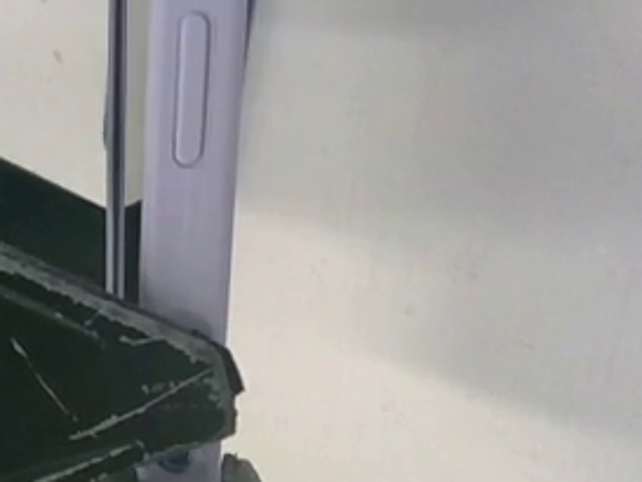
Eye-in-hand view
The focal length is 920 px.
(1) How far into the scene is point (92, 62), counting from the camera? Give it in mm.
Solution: Roughly 386 mm.
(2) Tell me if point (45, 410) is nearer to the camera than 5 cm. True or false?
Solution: False.
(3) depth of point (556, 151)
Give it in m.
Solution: Roughly 0.245 m.
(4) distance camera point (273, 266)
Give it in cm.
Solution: Roughly 32.2 cm.
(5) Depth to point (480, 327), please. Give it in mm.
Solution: Roughly 265 mm.
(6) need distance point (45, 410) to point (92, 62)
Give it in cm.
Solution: Roughly 29.7 cm.
